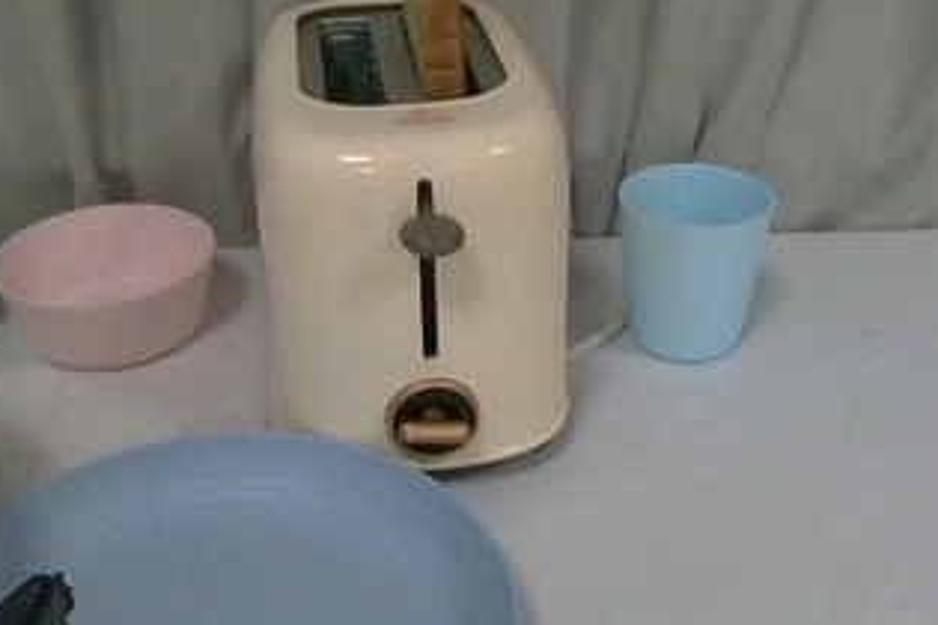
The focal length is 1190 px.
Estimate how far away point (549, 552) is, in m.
0.487
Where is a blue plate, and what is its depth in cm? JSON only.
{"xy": [299, 614], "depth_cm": 45.2}
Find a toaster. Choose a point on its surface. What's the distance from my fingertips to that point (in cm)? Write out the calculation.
Where the fingertips would meet: at (502, 581), depth: about 10.0 cm
Toaster: at (412, 212), depth: about 45.7 cm
Ahead = object depth - fingertip depth = 45.7 - 10.0 = 35.7 cm
Right of the fingertips: about -0.7 cm
Down from the fingertips: about -6.2 cm
Straight-line distance = sqrt(ahead^2 + right^2 + down^2) = sqrt(35.7^2 + (-0.7)^2 + (-6.2)^2) = 36.2 cm
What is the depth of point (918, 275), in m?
0.680
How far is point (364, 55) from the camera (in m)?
0.554
